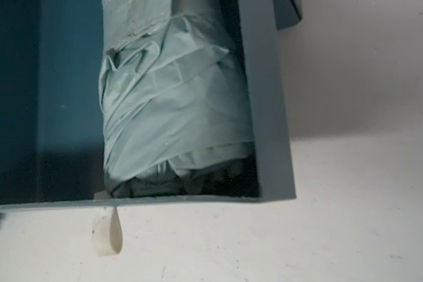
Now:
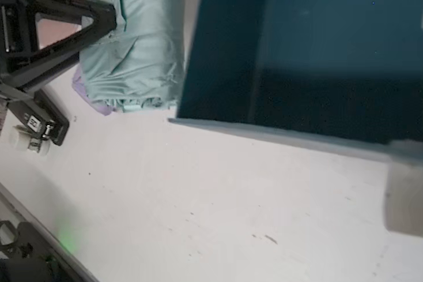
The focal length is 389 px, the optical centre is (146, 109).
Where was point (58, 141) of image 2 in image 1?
out of view
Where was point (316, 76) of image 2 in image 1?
[75, 152]
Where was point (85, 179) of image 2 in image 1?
out of view
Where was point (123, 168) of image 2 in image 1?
out of view
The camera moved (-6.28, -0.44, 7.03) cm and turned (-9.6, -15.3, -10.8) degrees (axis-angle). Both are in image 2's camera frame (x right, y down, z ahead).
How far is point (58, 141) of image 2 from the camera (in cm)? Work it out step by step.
Same point in image 1: out of view, so can't triangulate
Estimated depth ≈ 48.1 cm
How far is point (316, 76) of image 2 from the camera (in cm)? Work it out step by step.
Same point in image 1: (75, 152)
Lens distortion: small
Corrected for the turn = (75, 152) rotated by (9.6, 15.3, 10.8) degrees = (179, 82)
Disparity in x = 179 − 316 = -137 px
Pixels from centre = 179 − 146 = 33 px
Depth = (focal length × move right − pixels from centre × move ahead) ÷ disparity = (389 × (-6.28) − 33 × 7.03) ÷ (-137) = (-2442.92 − 231.99) ÷ (-137) = -2674.91 ÷ (-137) = 19.5 cm
